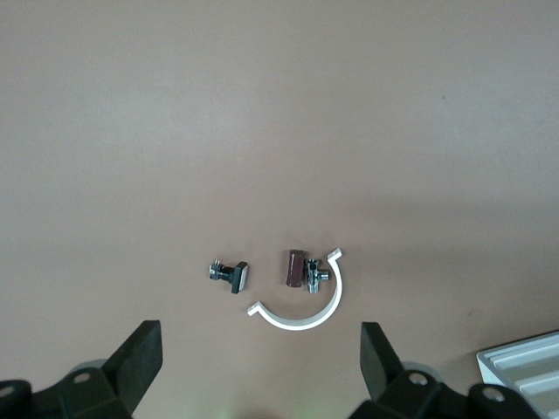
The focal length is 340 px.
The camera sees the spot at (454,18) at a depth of 529 millimeters.
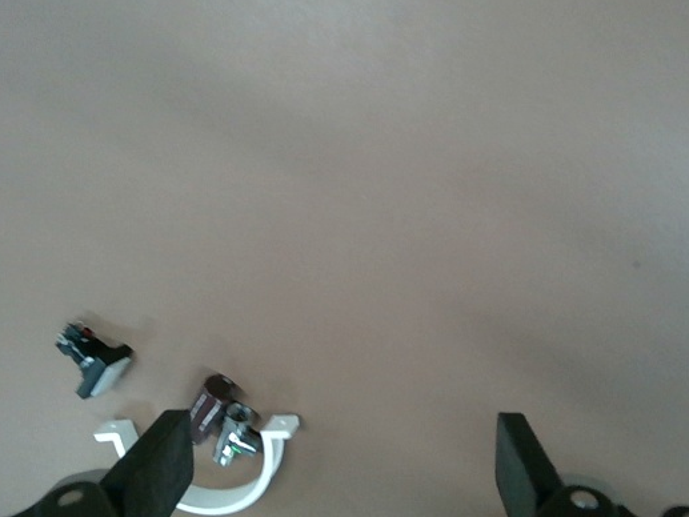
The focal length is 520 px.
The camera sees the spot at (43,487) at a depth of 572 millimeters.
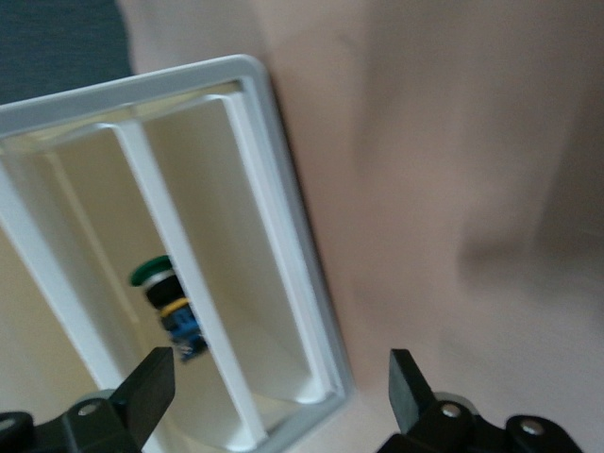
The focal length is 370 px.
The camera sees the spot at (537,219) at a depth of 123 millimeters.
